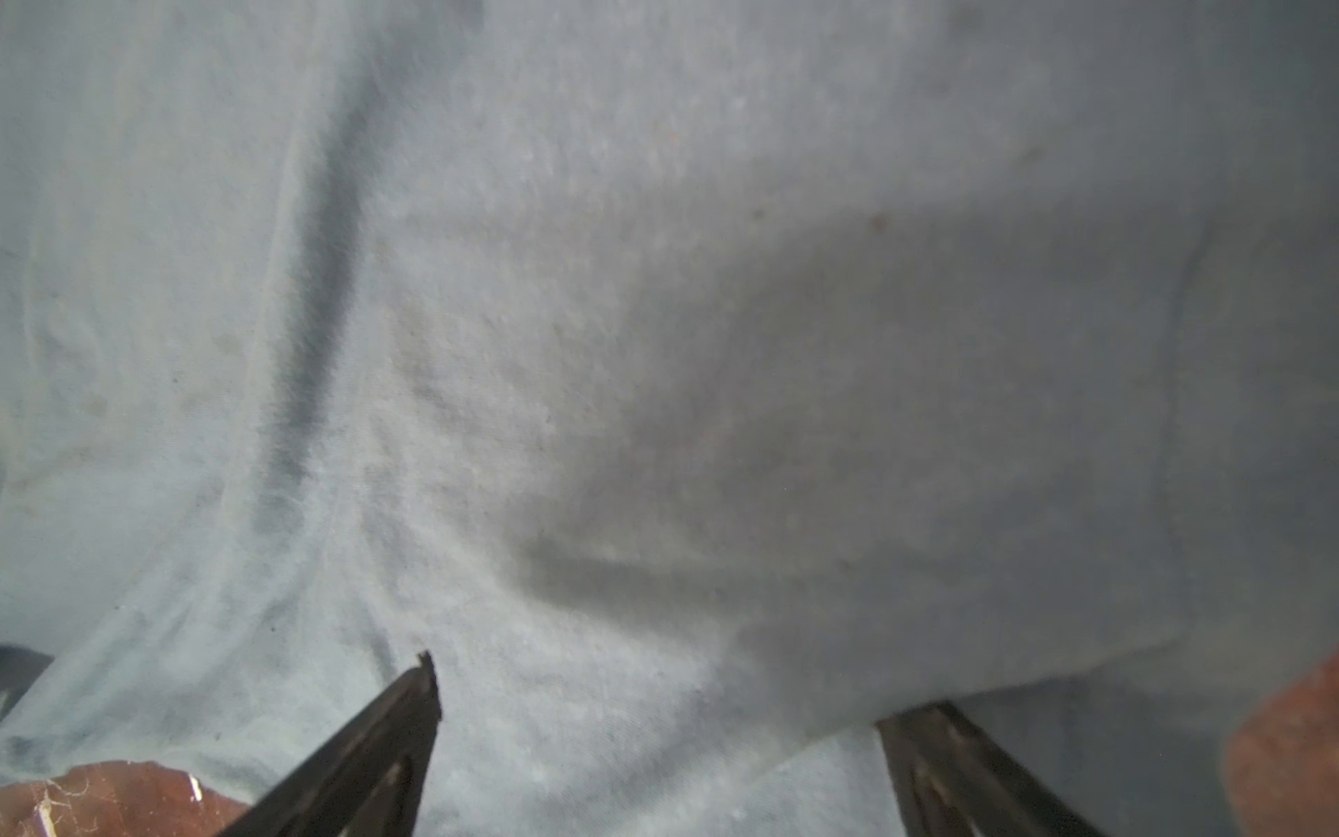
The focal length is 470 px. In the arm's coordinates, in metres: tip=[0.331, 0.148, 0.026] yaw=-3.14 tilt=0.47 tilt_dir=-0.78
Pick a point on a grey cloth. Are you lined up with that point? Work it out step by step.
Grey cloth: pixel (746, 367)
Going straight down, the gripper lands at: (671, 643)
Offset right in the picture ≈ 0.015 m
Offset up in the picture ≈ 0.060 m
Picture right, in the arm's axes = (cos(yaw), sin(yaw)) = (cos(-3.14), sin(-3.14)) = (-1.000, -0.002)
Picture up, in the arm's axes = (-sin(yaw), cos(yaw)) = (0.002, -1.000)
Move = offset right × picture right + offset up × picture up = 0.015 × (-1.000, -0.002) + 0.060 × (0.002, -1.000) = (-0.015, -0.060) m
Goal = tip + move = (0.331, 0.148) + (-0.015, -0.060) = (0.316, 0.088) m
Distance to move = √((-0.015)² + (-0.060)²) = 0.062 m
Lined up (within 0.02 m)? 0.062 ≥ 0.02, so no
